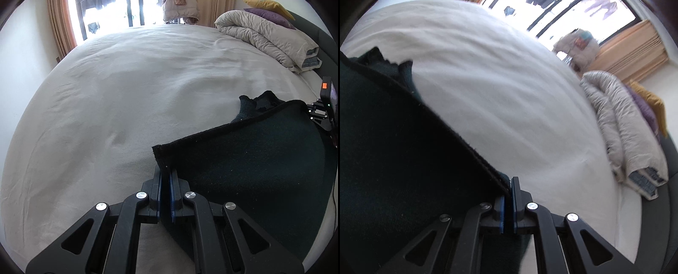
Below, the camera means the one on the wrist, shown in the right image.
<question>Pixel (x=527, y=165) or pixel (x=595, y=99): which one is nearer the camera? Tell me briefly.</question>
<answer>Measured from the camera, the closer of pixel (x=527, y=165) and pixel (x=595, y=99) is pixel (x=527, y=165).</answer>
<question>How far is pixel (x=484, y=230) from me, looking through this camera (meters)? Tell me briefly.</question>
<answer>Pixel (x=484, y=230) appears at a camera distance of 0.06 metres.</answer>
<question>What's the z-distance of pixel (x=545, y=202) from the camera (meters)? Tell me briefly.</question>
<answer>Pixel (x=545, y=202) appears at a camera distance of 0.18 metres.</answer>
